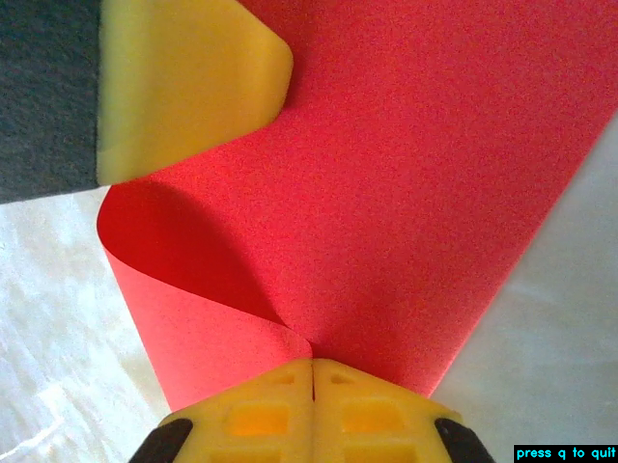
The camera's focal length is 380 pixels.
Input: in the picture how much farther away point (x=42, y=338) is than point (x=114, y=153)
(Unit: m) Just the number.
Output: 0.121
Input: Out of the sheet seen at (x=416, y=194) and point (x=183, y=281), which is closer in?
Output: sheet seen at (x=416, y=194)
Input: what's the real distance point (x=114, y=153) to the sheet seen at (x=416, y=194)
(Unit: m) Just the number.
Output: 0.052
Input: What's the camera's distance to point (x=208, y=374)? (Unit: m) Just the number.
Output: 0.109
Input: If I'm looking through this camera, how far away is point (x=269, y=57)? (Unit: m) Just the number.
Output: 0.069
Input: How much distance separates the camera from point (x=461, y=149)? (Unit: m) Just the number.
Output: 0.066
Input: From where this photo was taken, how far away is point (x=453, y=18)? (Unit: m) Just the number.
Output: 0.062
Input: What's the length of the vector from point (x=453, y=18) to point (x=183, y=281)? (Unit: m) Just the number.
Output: 0.089
